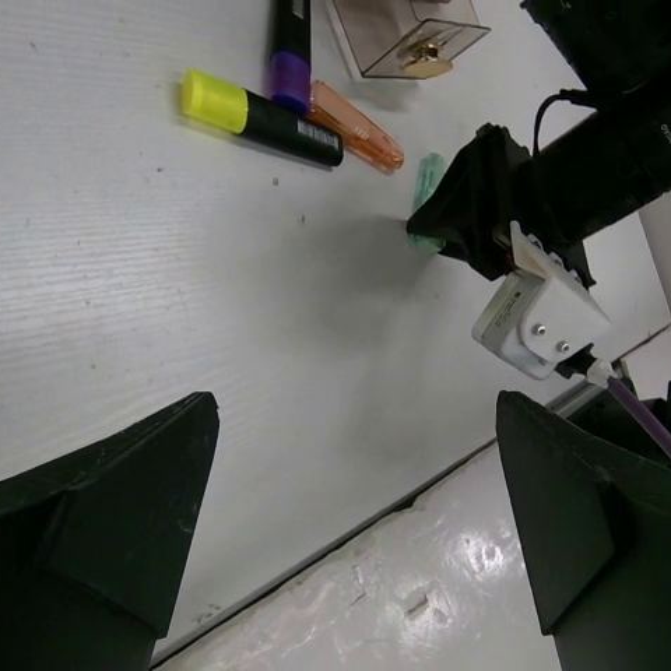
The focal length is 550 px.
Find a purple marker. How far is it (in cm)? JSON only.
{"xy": [291, 49], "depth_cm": 33.6}
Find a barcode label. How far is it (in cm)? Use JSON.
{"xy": [322, 136], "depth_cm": 34.2}
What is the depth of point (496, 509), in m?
0.40
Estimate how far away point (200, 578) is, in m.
0.25
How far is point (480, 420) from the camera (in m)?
0.41
